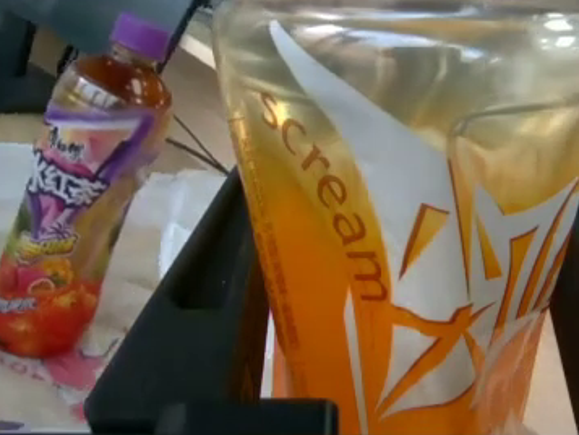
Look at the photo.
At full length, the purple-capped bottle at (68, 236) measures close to 22.1 centimetres.
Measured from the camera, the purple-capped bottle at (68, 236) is 31.6 centimetres away.
